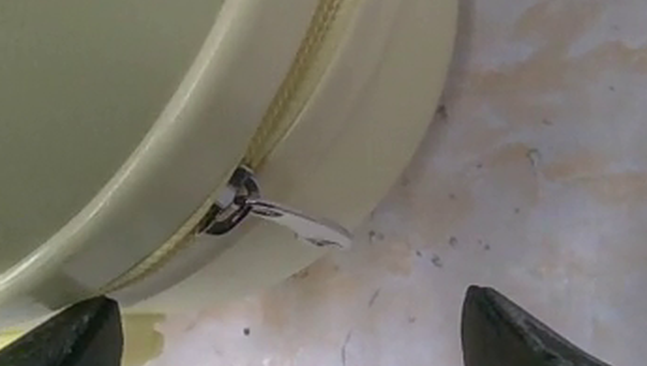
Question: Depth reading at the spot at pixel (x=184, y=137) (mm)? Leave out the unit.
Answer: 120

Question: From the camera, how far is the spot at pixel (x=587, y=278) (mm)? Leave out the unit.
Answer: 213

Question: The spot at pixel (x=272, y=346) closer than the spot at pixel (x=533, y=289)? True or false?
Answer: false

Question: How far apart are the spot at pixel (x=272, y=346) and the spot at pixel (x=526, y=156) in real space, point to point (mm)? Leave out the unit.
Answer: 98

Question: Distance of the spot at pixel (x=636, y=0) from the lens (mm)? Leave out the unit.
Answer: 214

Question: the depth at the spot at pixel (x=550, y=213) (mm)? Leave out the unit.
Answer: 219

Question: Where along the depth axis is the spot at pixel (x=526, y=156), counting from the camera (mm)? Leave out the unit.
Answer: 224

